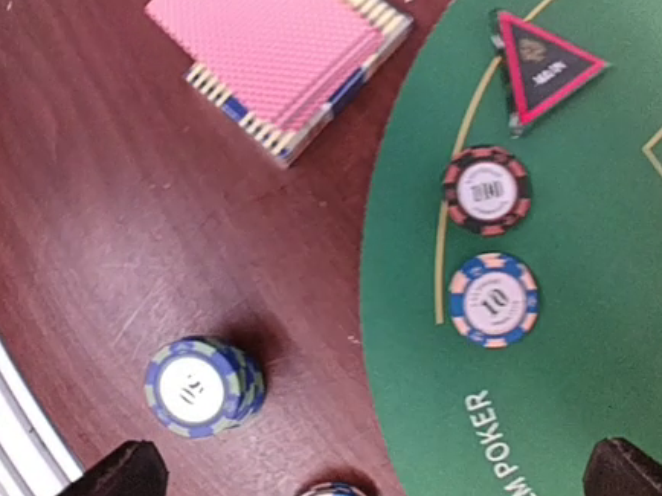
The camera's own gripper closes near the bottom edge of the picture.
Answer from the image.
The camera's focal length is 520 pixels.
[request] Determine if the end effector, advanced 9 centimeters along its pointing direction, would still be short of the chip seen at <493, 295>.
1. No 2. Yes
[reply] 2
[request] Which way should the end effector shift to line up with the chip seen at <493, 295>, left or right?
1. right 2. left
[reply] 1
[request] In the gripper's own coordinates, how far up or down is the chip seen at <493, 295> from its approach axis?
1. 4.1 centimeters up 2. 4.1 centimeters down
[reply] 2
